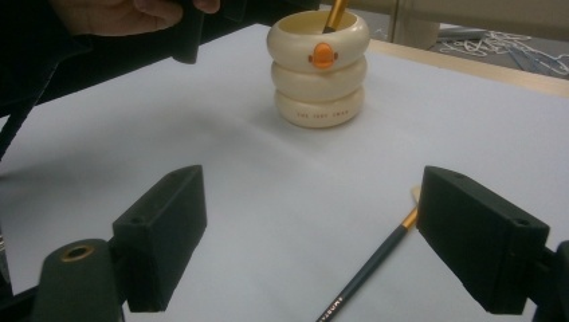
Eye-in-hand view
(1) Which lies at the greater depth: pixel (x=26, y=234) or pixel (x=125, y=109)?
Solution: pixel (x=125, y=109)
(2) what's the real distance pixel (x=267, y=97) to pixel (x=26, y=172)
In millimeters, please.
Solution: 282
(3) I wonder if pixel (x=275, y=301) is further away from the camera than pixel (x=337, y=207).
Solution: no
